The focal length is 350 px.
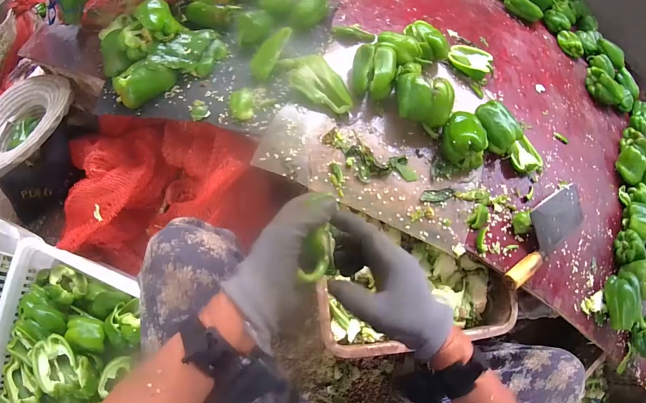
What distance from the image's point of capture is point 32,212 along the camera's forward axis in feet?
2.308

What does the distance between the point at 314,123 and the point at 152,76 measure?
30.1cm

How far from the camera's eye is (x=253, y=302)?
284 millimetres

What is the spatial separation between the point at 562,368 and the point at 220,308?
16.86 inches

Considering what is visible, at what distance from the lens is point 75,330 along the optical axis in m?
0.427

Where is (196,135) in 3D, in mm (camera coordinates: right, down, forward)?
(-238, -133, 624)

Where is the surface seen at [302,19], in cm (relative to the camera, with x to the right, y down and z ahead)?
(-2.8, -35.0, 59.0)

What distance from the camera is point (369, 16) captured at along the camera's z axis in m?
0.673

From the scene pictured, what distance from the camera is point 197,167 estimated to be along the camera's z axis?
60.4cm

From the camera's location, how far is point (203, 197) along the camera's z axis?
1.928ft

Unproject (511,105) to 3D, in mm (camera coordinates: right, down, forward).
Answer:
(396, -214, 626)

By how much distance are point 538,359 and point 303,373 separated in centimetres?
49.1

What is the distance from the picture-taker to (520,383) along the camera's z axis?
14.03 inches

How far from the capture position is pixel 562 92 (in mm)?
676

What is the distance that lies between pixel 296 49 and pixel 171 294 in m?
0.511

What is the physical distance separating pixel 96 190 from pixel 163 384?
1.689 ft

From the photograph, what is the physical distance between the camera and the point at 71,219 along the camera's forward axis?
23.52 inches
